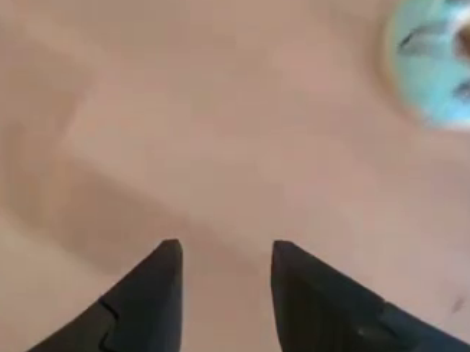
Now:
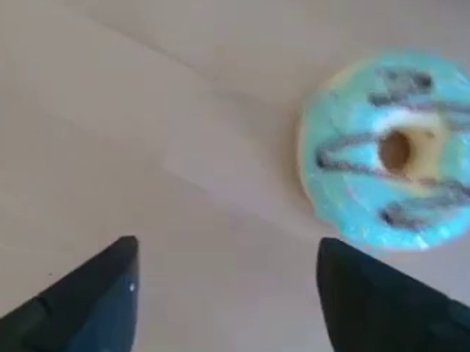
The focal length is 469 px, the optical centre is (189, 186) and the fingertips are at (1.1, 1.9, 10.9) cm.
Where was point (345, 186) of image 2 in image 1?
[423, 67]
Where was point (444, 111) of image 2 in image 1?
out of view
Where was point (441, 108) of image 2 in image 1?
out of view
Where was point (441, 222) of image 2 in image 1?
out of view
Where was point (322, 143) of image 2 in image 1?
[404, 36]
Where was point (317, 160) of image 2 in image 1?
[399, 49]
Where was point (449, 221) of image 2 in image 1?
out of view
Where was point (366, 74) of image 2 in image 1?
out of view
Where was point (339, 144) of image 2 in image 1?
[419, 35]
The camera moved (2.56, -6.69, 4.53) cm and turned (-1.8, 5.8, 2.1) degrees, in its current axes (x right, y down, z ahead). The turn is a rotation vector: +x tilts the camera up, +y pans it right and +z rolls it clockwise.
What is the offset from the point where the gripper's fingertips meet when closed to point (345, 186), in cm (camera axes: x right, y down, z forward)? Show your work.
Match in image 1: (423, 67)
Lens distortion: small
With the camera's turn undone = (423, 67) rotated by (1.8, -5.8, -2.1) degrees = (364, 49)
Shift in y = 49 - 186 = -137 px
Pixels from centre = 49 - 186 = -137 px
Depth = (focal length * move down - pixels from centre * move ahead) / shift = (469 * (-6.69) - (-137) * 4.53) / (-137) = (-3137.61 - (-620.61)) / (-137) = -2517 / (-137) = 18.4 cm
Right of the camera = (x - centre x) * depth / focal length = (345 - 189) * 18.4 / 469 = 6.1 cm
Down from the camera = (y - centre y) * depth / focal length = (186 - 186) * 18.4 / 469 = 0.0 cm
Offset = (right, down, depth) - fingertips = (6.1, 0.0, 18.4) - (1.1, 1.9, 10.9) = (5.0, -1.9, 7.5) cm
Between the fingers? no
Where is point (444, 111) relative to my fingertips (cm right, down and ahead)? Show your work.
Match in image 1: out of view, so can't triangulate
Depth by eye ≈ 17.8 cm
Right of the camera = (x - centre x) * depth / focal length = (444 - 189) * 17.8 / 469 = 9.7 cm
Down from the camera = (y - centre y) * depth / focal length = (111 - 186) * 17.8 / 469 = -2.8 cm
Offset = (right, down, depth) - fingertips = (9.7, -2.8, 17.8) - (1.1, 1.9, 10.9) = (8.6, -4.7, 6.9) cm
Between the fingers? no
